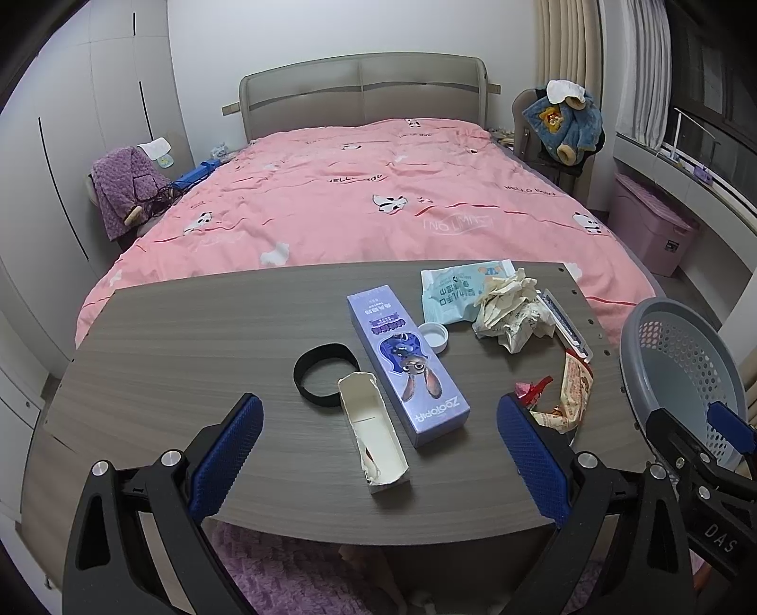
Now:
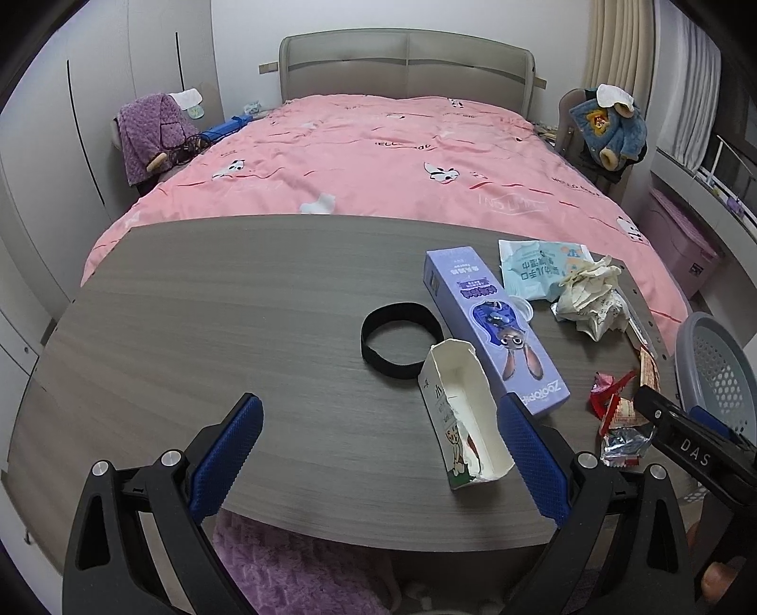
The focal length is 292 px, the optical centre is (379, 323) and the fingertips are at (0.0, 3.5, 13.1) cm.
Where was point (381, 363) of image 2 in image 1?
[309, 395]
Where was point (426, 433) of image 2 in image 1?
[347, 448]
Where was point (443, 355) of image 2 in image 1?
[350, 386]
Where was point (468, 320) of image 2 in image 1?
[375, 354]
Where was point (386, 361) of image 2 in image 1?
[311, 394]
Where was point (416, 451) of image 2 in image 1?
[339, 463]
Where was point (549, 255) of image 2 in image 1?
[464, 279]
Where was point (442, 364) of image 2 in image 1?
[349, 393]
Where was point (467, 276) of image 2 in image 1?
[379, 313]
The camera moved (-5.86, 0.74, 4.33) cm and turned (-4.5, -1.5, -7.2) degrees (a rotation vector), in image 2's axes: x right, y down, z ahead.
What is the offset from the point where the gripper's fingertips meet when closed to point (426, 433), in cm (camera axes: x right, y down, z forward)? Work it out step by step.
In image 1: (347, 448)
Lens distortion: too large to triangulate
Estimated depth ≈ 17.1 cm
Right of the camera ≈ 2.9 cm
Down from the camera ≈ 6.9 cm
Offset = (right, down, depth) - fingertips = (2.9, 6.9, 17.1) - (0.0, 3.5, 13.1) = (2.9, 3.4, 4.0) cm
Is that point where the fingertips would close? no
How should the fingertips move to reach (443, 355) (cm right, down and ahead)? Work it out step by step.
In image 1: (350, 386)
Lens distortion: small
Corrected for the turn = (350, 386) rotated by (4.5, 1.5, 7.2) degrees = (352, 359)
Disparity in x = 352 - 443 = -91 px
Pixels from centre = 352 - 379 = -27 px
Depth = (focal length · move right - pixels from centre · move ahead) / disparity = (292 · (-5.86) - (-27) · 4.33) / (-91) = (-1711.12 - (-116.91)) / (-91) = -1594.21 / (-91) = 17.5 cm
Right of the camera = (x - centre x) · depth / focal length = (443 - 379) · 17.5 / 292 = 3.8 cm
Down from the camera = (y - centre y) · depth / focal length = (355 - 323) · 17.5 / 292 = 1.9 cm
Offset = (right, down, depth) - fingertips = (3.8, 1.9, 17.5) - (0.0, 3.5, 13.1) = (3.8, -1.6, 4.4) cm
Is that point where the fingertips would close? no
